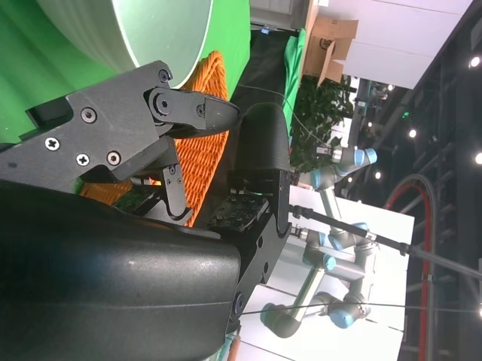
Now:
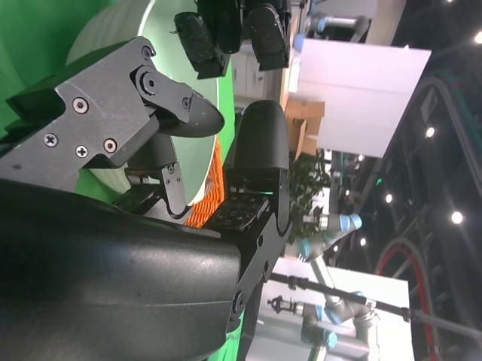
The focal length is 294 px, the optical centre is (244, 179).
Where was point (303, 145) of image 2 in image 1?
[328, 70]
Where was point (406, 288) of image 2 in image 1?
[411, 223]
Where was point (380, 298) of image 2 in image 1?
[381, 232]
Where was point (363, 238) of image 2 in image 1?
[378, 172]
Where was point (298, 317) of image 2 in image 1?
[302, 241]
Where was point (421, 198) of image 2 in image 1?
[447, 135]
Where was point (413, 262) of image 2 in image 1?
[425, 198]
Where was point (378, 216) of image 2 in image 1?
[398, 150]
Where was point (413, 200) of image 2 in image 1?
[438, 137]
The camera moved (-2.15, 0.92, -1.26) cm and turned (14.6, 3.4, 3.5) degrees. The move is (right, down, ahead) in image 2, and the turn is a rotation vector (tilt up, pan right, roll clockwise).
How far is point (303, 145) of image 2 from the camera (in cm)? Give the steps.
In image 1: (328, 70)
Lens distortion: small
Without the rotation = (328, 70) rotated by (-14.6, -3.4, -3.5) degrees = (301, 146)
Disparity in x = 301 - 303 = -2 px, too small to triangulate
Depth: about 250.4 cm
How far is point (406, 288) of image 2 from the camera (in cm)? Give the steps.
In image 1: (411, 223)
Lens distortion: small
Without the rotation = (411, 223) rotated by (-14.6, -3.4, -3.5) degrees = (404, 291)
Disparity in y = 291 - 288 = 3 px, too small to triangulate
Depth: about 188.7 cm
